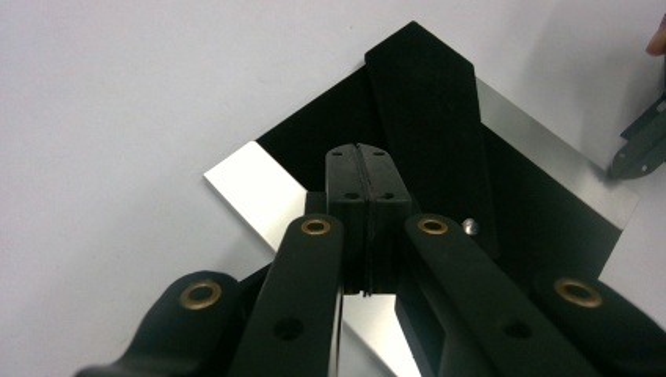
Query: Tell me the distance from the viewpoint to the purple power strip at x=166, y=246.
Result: Not in view
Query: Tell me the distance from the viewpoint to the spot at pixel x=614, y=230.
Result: Approx. 174 mm
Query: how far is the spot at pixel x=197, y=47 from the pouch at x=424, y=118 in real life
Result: Approx. 134 mm
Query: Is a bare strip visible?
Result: Yes
